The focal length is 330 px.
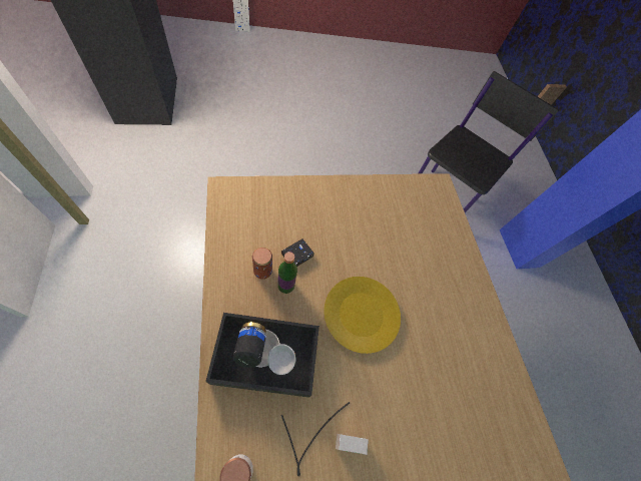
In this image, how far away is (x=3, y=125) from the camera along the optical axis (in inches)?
54.52

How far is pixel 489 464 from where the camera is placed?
981 millimetres

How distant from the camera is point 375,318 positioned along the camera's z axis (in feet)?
3.773

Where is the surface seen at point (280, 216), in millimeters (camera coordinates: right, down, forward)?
(-156, -93, 1305)

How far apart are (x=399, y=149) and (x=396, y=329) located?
6.348 ft

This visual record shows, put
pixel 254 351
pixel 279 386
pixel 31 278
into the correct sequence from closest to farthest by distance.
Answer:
pixel 254 351, pixel 279 386, pixel 31 278

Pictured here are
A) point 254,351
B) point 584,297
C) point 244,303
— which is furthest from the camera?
point 584,297

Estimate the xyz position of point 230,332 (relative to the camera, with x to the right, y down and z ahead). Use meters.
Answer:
(-0.289, 0.295, 1.064)

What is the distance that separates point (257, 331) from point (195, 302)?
3.528 feet

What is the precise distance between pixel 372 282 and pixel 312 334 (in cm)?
28.5

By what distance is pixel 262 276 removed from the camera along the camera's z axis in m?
1.141

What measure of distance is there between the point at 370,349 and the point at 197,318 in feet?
3.758

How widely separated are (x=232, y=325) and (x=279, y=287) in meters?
0.195

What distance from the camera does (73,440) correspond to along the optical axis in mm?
1512

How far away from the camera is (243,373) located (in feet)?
3.316

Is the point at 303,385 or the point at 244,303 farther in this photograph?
the point at 244,303

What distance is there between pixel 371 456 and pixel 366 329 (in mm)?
364

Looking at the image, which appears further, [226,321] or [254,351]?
[226,321]

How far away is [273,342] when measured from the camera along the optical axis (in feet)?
3.446

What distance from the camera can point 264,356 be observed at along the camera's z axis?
1039mm

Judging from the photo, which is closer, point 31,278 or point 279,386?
point 279,386

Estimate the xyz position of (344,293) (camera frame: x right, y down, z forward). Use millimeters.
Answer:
(84, 187, 1174)

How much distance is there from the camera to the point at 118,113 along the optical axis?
2364mm
